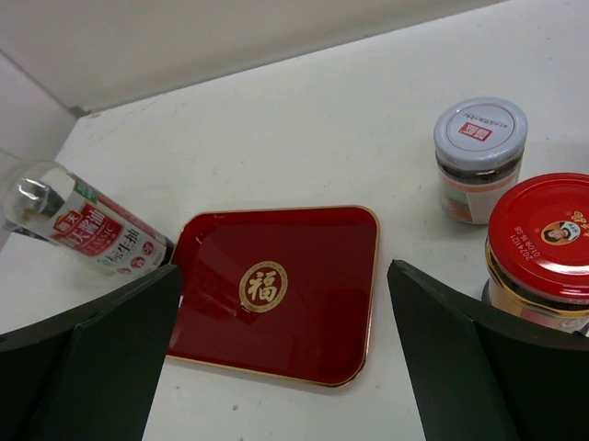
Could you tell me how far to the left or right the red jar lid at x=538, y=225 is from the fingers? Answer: right: 12.0 cm
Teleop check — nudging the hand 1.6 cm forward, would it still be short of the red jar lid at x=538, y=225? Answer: yes
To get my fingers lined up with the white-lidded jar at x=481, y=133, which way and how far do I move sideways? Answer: right: 13.7 cm
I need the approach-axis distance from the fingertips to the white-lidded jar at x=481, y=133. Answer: 13.1 cm
